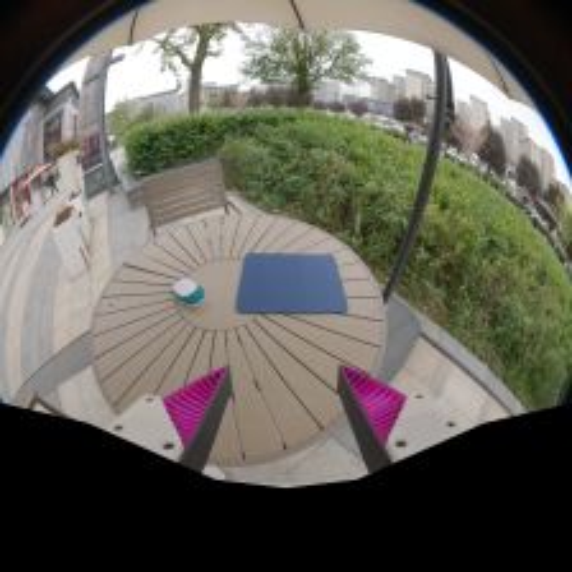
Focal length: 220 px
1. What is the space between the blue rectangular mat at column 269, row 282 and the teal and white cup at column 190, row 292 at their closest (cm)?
approx. 7.4cm
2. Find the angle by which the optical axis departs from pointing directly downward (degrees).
approx. 44°
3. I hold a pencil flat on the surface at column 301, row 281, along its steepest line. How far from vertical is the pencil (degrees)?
approx. 90°
